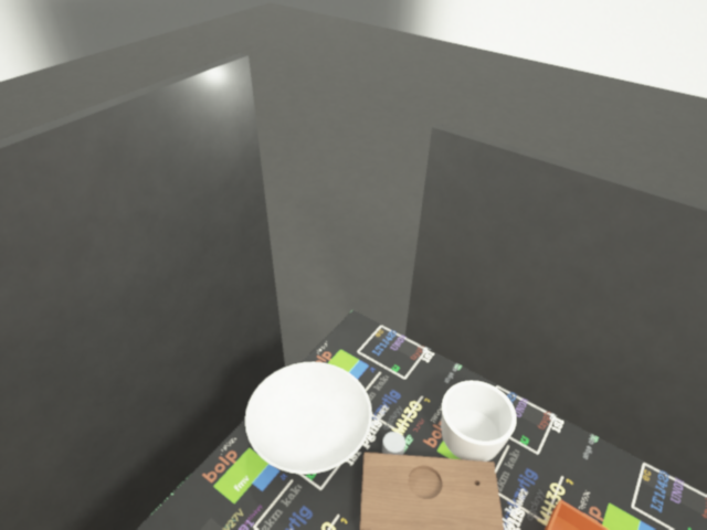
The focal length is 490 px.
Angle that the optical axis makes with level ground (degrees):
41
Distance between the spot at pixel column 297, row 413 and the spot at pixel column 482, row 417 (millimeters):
288
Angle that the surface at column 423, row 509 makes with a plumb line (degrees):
90
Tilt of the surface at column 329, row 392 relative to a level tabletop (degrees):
38
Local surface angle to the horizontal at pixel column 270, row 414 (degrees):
39
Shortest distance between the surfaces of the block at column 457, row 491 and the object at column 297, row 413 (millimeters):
12
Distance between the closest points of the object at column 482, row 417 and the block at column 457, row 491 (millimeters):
8
